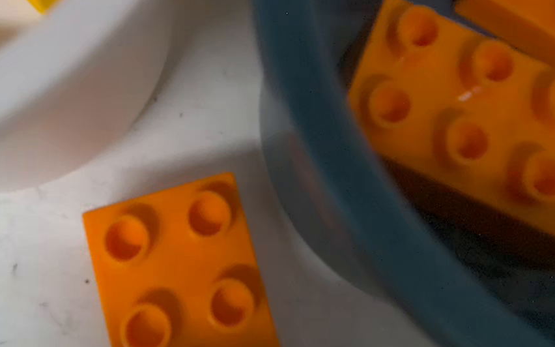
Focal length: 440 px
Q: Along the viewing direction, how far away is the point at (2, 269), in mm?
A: approximately 92mm
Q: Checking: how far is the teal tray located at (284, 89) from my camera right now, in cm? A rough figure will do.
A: approximately 4cm
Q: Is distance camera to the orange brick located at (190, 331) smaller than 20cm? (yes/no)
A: yes
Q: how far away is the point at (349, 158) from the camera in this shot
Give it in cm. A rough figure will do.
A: approximately 4cm
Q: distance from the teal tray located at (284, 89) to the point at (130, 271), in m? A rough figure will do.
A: approximately 0.05m
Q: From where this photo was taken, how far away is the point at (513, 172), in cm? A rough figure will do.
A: approximately 10cm
